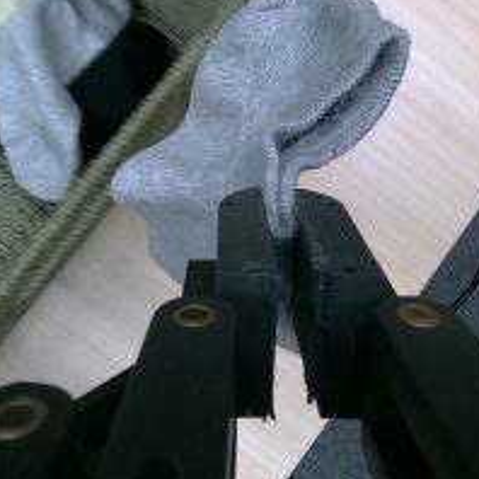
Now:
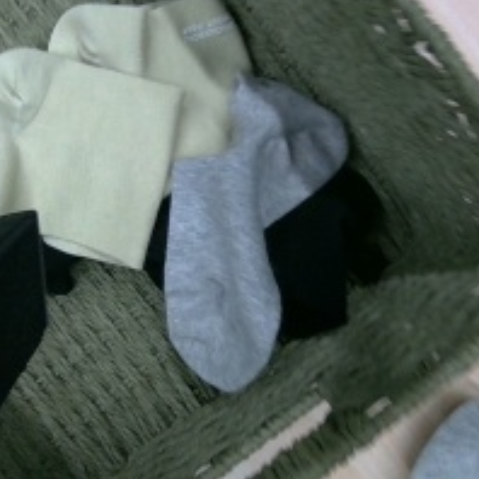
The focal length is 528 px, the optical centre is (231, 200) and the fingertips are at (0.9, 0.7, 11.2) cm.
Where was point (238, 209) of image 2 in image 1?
[29, 52]
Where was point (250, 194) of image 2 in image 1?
[38, 41]
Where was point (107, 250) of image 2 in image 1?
out of view
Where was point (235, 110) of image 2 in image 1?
out of view
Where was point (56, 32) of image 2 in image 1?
out of view
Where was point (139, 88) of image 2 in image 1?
out of view
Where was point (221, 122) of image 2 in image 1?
[15, 1]
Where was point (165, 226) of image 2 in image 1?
out of view
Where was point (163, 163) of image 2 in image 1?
out of view
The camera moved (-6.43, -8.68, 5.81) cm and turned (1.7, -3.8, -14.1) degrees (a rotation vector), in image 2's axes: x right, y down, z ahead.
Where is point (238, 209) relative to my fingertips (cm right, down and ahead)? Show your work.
Match in image 1: (29, 52)
Lens distortion: small
With the camera's turn undone = (29, 52) rotated by (-1.7, 3.8, 14.1) degrees = (108, 32)
Disparity in y = 32 − 209 = -177 px
Pixels from centre = 32 − 200 = -168 px
Depth = (focal length × move down − pixels from centre × move ahead) / disparity = (528 × (-8.68) − (-168) × 5.81) / (-177) = (-4583.04 − (-976.08)) / (-177) = -3606.96 / (-177) = 20.4 cm
Right of the camera = (x − centre x) × depth / focal length = (238 − 231) × 20.4 / 528 = 0.3 cm
Down from the camera = (y − centre y) × depth / focal length = (209 − 200) × 20.4 / 528 = 0.3 cm
From the fingertips = (right, down, depth) − fingertips = (0.3, 0.3, 20.4) − (0.9, 0.7, 11.2) = (-0.6, -0.4, 9.2) cm
If I closed now, would that point be between the fingertips? no
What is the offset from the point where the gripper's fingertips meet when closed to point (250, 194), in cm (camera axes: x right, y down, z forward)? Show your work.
Match in image 1: (38, 41)
Lens distortion: small
With the camera's turn undone = (38, 41) rotated by (-1.7, 3.8, 14.1) degrees = (119, 24)
Disparity in y = 24 − 194 = -170 px
Pixels from centre = 24 − 200 = -176 px
Depth = (focal length × move down − pixels from centre × move ahead) / disparity = (528 × (-8.68) − (-176) × 5.81) / (-170) = (-4583.04 − (-1022.56)) / (-170) = -3560.48 / (-170) = 20.9 cm
Right of the camera = (x − centre x) × depth / focal length = (250 − 231) × 20.9 / 528 = 0.8 cm
Down from the camera = (y − centre y) × depth / focal length = (194 − 200) × 20.9 / 528 = -0.2 cm
From the fingertips = (right, down, depth) − fingertips = (0.8, -0.2, 20.9) − (0.9, 0.7, 11.2) = (-0.1, -0.9, 9.7) cm
If I closed now, would that point be between the fingertips? no
